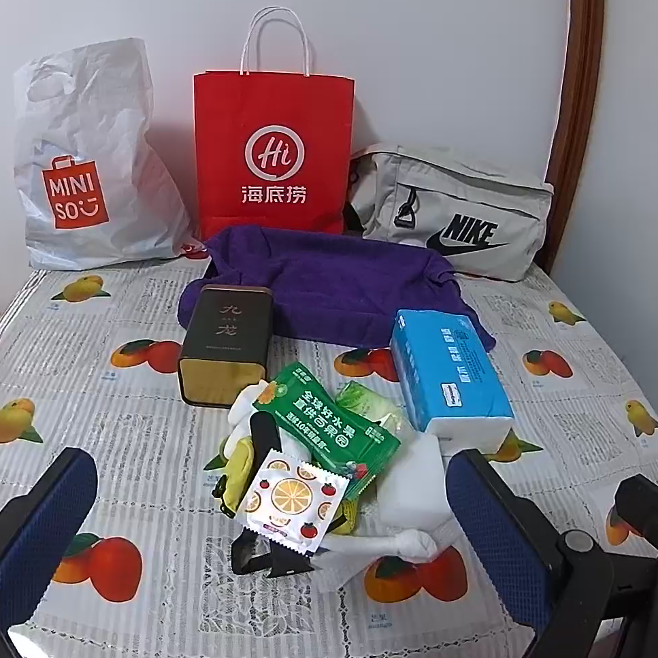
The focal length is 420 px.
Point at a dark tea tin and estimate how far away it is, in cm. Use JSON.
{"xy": [226, 343], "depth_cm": 37.2}
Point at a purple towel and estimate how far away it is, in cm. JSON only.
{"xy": [335, 282], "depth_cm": 57.5}
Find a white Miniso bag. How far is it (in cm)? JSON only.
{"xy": [90, 167], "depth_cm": 46.1}
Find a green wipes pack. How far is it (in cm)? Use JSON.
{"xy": [326, 418], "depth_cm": 31.6}
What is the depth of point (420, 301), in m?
0.548
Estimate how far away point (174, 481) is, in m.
0.323
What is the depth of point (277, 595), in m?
0.252
